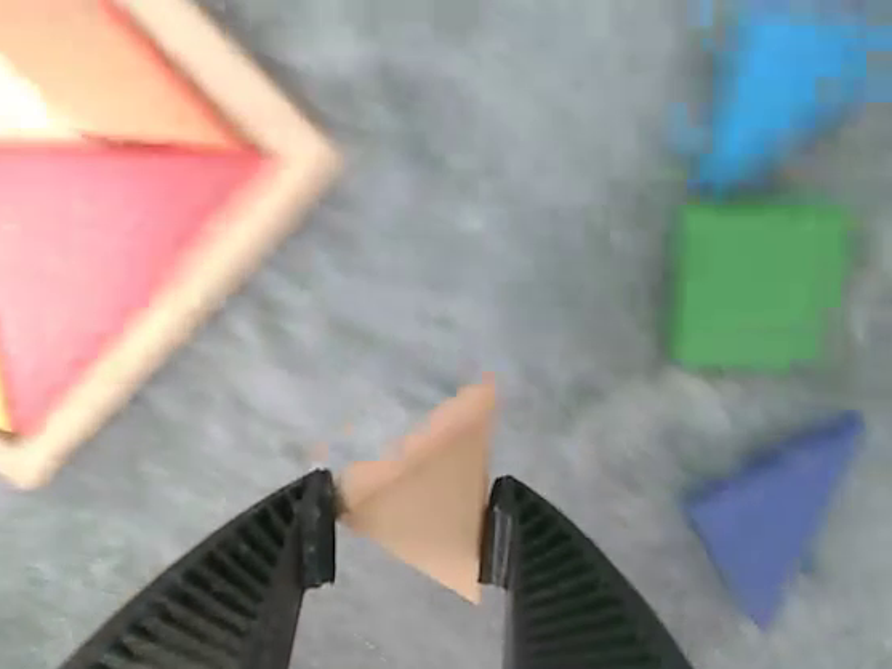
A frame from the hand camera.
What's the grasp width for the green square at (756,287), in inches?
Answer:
1.5in.
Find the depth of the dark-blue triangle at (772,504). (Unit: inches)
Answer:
7.5in.
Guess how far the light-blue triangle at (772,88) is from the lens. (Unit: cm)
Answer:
14.8cm.
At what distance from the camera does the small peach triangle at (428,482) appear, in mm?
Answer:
131mm.
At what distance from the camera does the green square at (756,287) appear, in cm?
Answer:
16.4cm.
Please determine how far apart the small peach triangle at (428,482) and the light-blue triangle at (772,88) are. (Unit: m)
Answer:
0.107m.
